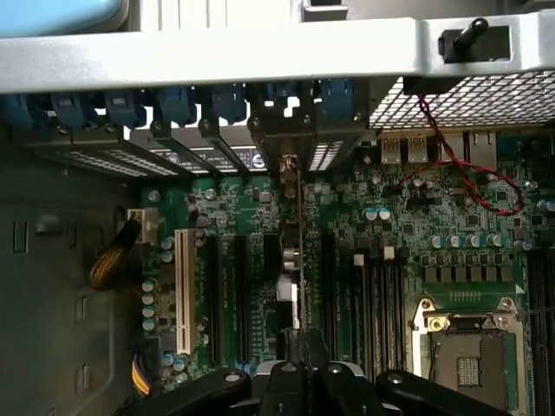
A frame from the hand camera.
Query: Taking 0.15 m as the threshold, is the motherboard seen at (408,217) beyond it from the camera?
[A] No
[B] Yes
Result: B
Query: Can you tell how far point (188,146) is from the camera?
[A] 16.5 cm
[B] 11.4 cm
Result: A
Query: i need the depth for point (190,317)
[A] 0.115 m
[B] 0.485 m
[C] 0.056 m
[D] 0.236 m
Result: D
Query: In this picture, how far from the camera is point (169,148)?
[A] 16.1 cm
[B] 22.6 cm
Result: A
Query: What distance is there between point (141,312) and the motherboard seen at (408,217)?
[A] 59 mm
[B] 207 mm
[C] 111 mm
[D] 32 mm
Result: B
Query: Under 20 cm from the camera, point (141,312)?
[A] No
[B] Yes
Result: A
